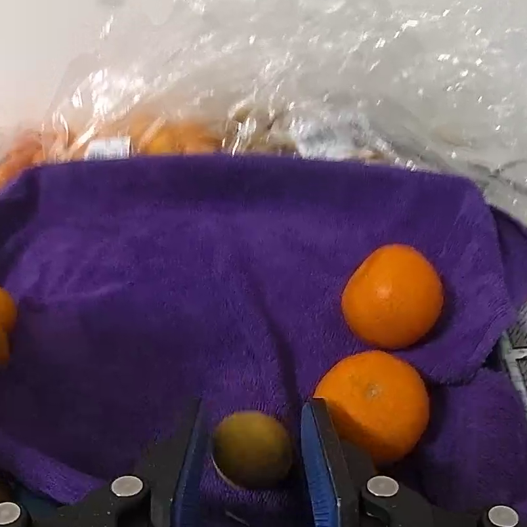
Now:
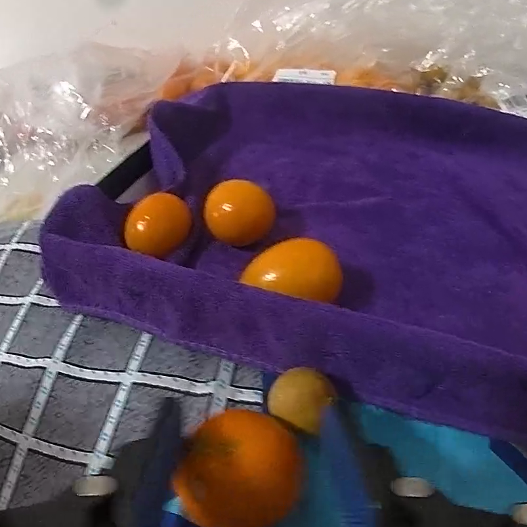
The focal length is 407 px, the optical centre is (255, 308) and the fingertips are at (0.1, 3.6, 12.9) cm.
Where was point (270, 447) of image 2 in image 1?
out of view
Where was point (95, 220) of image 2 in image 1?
out of view
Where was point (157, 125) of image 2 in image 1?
out of view
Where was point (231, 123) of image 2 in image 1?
[38, 208]
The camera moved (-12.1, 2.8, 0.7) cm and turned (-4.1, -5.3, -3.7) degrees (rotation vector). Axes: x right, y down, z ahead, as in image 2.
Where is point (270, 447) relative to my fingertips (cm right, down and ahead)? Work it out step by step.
Match in image 1: out of view, so can't triangulate
Depth ≈ 11.0 cm
Right of the camera = (x − centre x) × depth / focal length = (270 − 255) × 11.0 / 407 = 0.4 cm
Down from the camera = (y − centre y) × depth / focal length = (447 − 308) × 11.0 / 407 = 3.8 cm
Offset = (right, down, depth) − fingertips = (0.4, 3.8, 11.0) − (0.1, 3.6, 12.9) = (0.3, 0.2, -1.9) cm
Between the fingers? yes
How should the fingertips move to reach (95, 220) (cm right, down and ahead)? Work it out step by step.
Match in image 1: out of view, so can't triangulate
Depth ≈ 19.5 cm
Right of the camera ≈ -8.3 cm
Down from the camera ≈ -4.5 cm
Offset = (right, down, depth) − fingertips = (-8.3, -4.5, 19.5) − (0.1, 3.6, 12.9) = (-8.4, -8.1, 6.6) cm
Between the fingers? no
